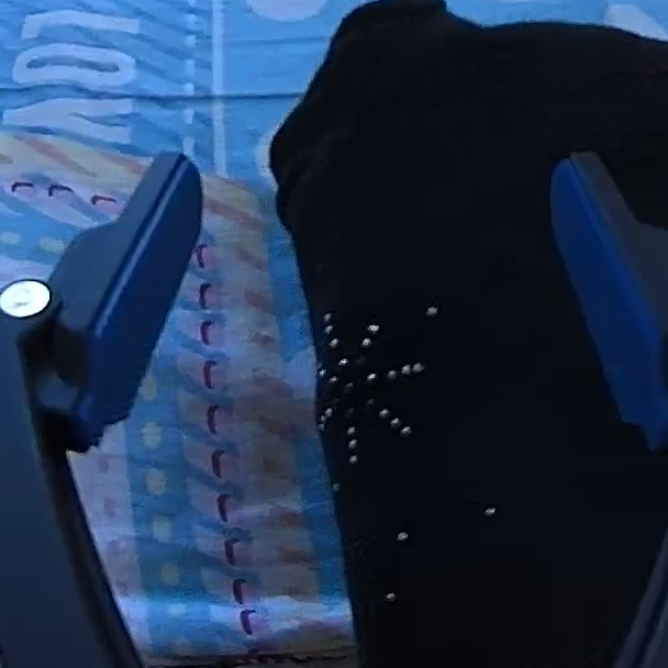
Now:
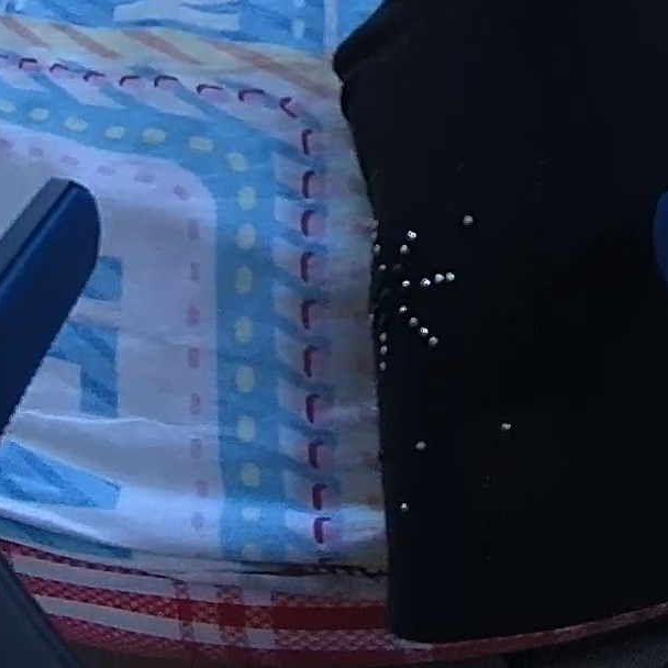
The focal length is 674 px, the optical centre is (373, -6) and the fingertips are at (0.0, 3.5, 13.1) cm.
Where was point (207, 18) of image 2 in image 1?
[98, 129]
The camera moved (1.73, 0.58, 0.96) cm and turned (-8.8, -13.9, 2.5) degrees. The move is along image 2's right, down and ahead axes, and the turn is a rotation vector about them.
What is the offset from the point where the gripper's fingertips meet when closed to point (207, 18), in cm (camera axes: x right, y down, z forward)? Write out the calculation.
Match in image 1: (98, 129)
Lens distortion: too large to triangulate
Estimated depth ≈ 21.0 cm
Right of the camera = (x - centre x) * depth / focal length = (207 - 373) * 21.0 / 674 = -5.2 cm
Down from the camera = (y - centre y) * depth / focal length = (18 - (-6)) * 21.0 / 674 = 0.7 cm
Offset = (right, down, depth) - fingertips = (-5.2, 0.7, 21.0) - (0.0, 3.5, 13.1) = (-5.2, -2.8, 7.9) cm
If I closed now, would that point be between the fingertips? no
